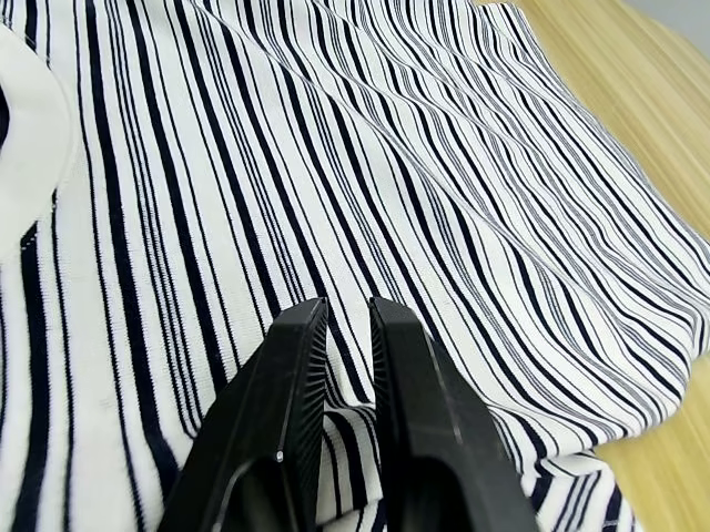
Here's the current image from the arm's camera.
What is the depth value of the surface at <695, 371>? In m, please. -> 0.166 m
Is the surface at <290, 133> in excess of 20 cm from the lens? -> no
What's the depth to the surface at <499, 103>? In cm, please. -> 25.2 cm
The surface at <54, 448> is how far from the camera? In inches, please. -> 3.1 in
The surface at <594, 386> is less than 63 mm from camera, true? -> no
